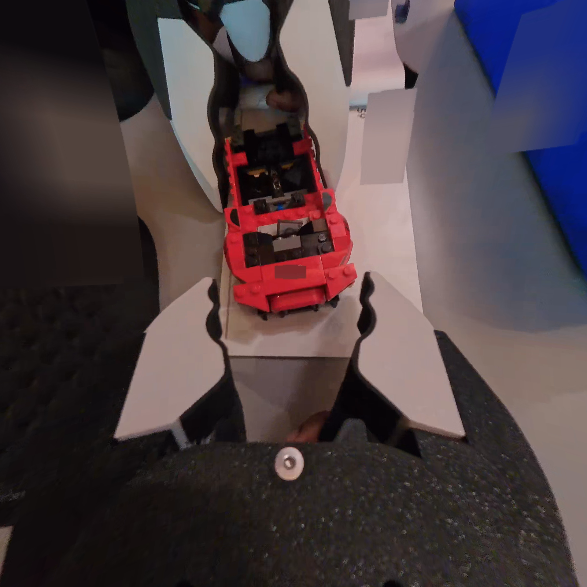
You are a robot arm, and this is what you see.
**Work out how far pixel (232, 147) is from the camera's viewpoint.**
I'd estimate 172 mm.

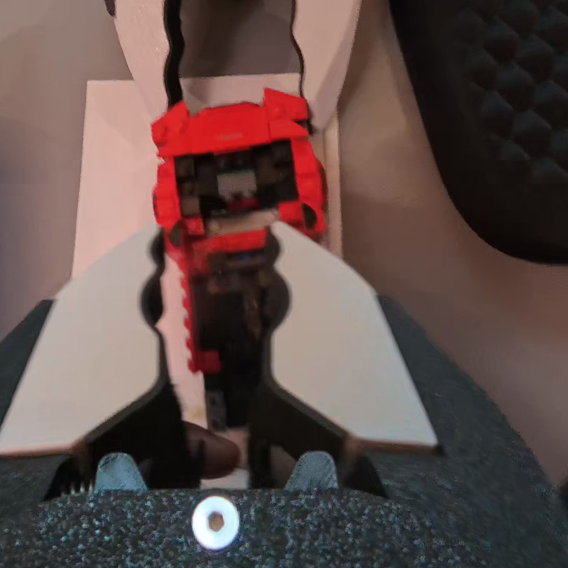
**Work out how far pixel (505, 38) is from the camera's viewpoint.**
I'd estimate 179 mm.

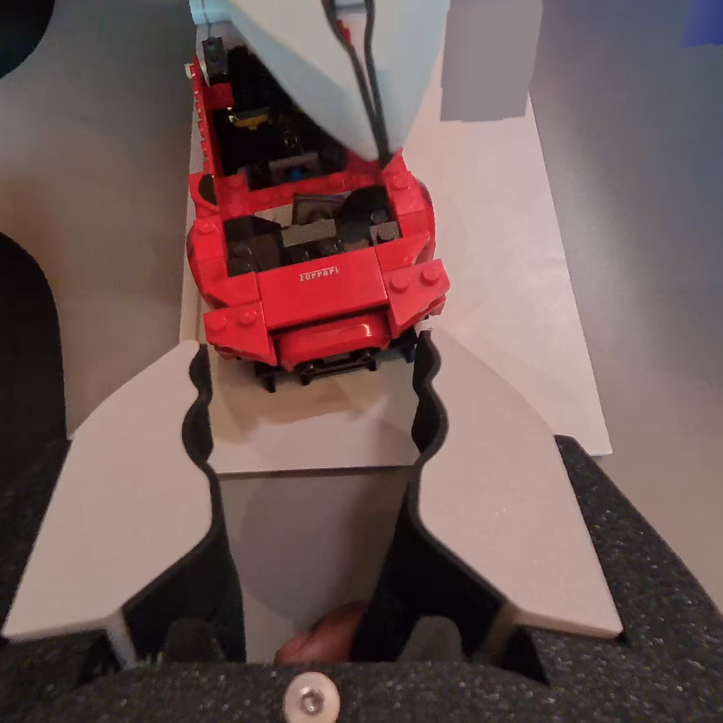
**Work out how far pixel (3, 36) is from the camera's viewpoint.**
I'd estimate 195 mm.

